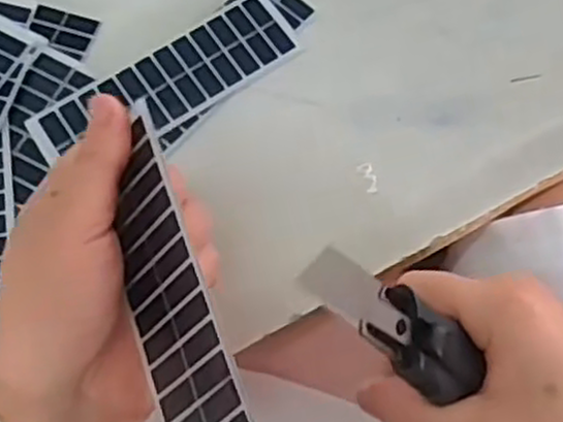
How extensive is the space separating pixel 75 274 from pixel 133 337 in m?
0.031

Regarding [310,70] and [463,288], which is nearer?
[463,288]

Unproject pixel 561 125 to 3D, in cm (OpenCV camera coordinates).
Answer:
(13.7, -4.2, 37.0)

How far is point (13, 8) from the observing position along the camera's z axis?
0.418m

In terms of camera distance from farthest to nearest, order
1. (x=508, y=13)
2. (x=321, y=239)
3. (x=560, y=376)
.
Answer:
1. (x=508, y=13)
2. (x=321, y=239)
3. (x=560, y=376)

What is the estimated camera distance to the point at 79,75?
40.3 centimetres

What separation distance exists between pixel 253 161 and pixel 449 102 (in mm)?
101

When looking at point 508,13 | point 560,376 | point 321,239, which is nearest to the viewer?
point 560,376

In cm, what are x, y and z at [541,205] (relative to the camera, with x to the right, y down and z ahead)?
(12.7, -0.3, 37.3)

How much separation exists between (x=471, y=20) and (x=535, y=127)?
0.069 meters

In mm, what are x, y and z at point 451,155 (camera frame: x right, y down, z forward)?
(83, -27, 371)

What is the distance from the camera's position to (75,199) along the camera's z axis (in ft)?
0.933

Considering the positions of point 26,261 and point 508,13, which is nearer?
point 26,261

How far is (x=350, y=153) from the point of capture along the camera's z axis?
1.223 ft

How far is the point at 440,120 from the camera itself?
1.238 feet

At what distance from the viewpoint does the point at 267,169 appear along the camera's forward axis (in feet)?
1.221

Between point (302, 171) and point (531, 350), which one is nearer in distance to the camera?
point (531, 350)

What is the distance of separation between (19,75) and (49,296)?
0.164 meters

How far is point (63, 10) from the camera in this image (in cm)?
41.9

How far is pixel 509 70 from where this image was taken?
38.4 cm

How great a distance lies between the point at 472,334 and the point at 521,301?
21 millimetres

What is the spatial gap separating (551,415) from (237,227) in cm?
16.1

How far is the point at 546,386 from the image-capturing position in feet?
0.881
